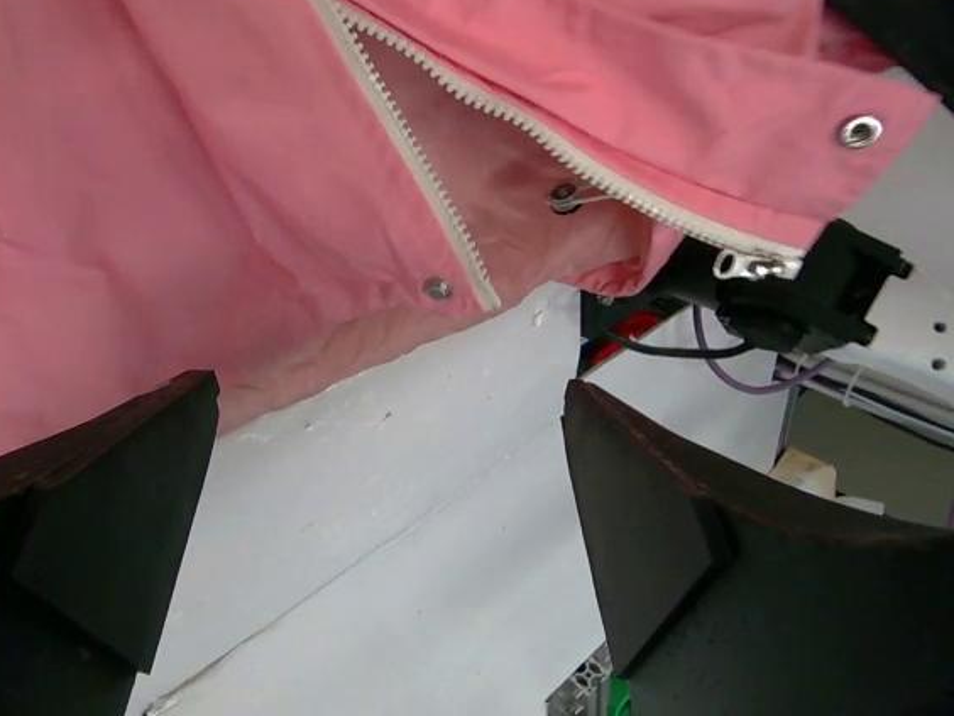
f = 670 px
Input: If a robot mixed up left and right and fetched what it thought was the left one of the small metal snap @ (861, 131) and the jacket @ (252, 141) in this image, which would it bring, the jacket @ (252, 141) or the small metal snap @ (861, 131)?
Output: The small metal snap.
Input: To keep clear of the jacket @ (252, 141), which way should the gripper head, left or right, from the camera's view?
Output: Right.
